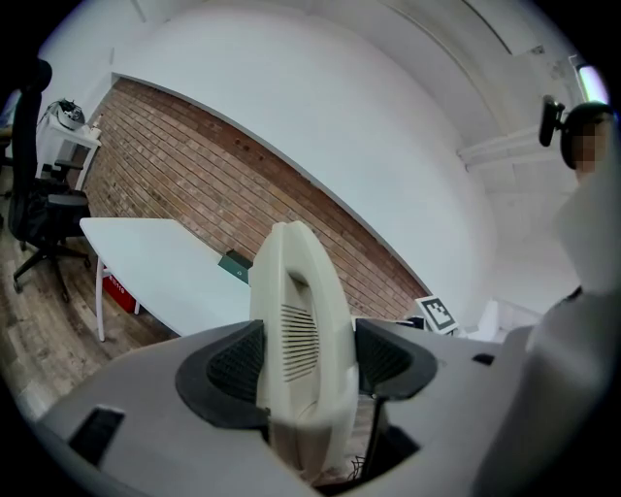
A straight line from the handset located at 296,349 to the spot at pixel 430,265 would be 136.3cm long.
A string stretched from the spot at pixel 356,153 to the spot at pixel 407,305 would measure 137.1cm.
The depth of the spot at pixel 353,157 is 76.4cm.
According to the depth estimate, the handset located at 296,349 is 8.4cm from the camera.
